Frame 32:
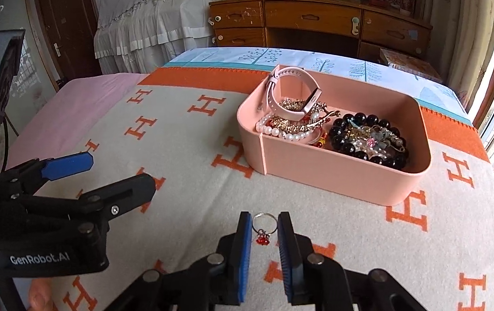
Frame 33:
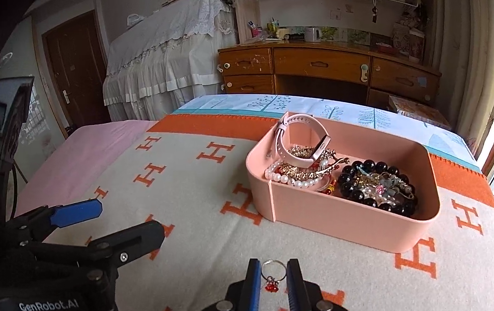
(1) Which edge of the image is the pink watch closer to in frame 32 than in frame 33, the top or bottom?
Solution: Top
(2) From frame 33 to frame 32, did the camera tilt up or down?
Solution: Down
